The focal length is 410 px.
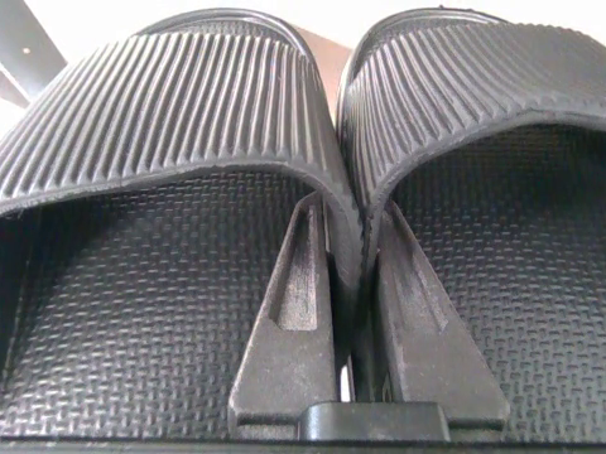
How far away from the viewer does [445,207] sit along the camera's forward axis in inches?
5.26

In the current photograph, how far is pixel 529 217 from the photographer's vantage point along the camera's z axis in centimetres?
13.7

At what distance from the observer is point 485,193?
0.138 m

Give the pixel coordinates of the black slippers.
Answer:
(205,114)

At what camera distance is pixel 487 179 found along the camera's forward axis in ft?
0.448

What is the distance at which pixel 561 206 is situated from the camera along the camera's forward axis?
134mm
